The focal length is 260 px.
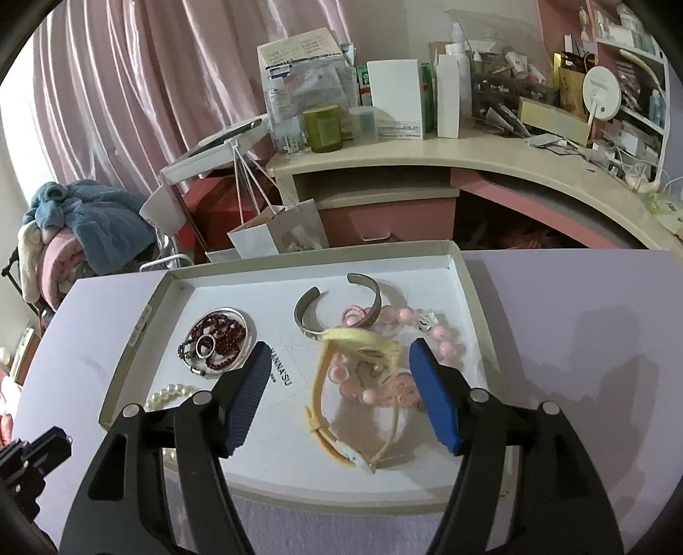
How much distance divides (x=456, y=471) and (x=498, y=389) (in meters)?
0.05

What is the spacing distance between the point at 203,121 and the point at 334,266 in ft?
2.85

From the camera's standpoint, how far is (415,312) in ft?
0.61

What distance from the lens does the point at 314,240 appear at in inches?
22.93

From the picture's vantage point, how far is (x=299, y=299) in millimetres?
212

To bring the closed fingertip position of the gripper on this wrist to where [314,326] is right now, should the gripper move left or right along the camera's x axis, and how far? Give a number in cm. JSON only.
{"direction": "left", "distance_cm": 2.2}

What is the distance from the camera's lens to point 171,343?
213 millimetres

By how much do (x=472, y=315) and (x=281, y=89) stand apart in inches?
20.42

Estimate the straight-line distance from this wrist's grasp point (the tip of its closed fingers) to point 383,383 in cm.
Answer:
4.6

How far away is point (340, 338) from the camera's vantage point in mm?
146

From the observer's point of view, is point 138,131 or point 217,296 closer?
point 217,296

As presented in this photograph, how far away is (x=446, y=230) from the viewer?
1.959ft

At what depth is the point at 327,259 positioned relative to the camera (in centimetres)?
22.8

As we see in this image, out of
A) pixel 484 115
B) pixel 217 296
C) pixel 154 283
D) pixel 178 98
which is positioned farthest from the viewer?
pixel 178 98

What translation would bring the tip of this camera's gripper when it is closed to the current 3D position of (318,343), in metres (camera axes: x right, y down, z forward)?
(-0.017, 0.012, 0.061)

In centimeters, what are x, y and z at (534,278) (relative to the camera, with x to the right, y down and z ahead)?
(17.4, 0.1, 19.1)

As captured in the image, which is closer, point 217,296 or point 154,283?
point 217,296

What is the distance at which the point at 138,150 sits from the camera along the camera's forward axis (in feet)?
2.34

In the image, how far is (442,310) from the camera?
18.7 cm

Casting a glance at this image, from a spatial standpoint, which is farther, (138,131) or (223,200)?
(138,131)

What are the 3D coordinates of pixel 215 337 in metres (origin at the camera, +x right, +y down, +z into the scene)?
(-0.107, 0.051, 0.204)

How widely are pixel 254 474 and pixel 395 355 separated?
11.9cm

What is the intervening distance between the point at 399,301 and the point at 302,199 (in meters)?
0.40

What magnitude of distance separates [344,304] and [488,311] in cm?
11.6

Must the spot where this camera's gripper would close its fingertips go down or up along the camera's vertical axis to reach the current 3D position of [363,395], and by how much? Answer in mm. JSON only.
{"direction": "down", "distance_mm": 36}

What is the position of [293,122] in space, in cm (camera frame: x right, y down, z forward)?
(-9.9, -32.2, 47.5)

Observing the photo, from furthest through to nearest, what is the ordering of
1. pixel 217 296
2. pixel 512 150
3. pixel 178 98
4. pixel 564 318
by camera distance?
pixel 178 98
pixel 512 150
pixel 217 296
pixel 564 318
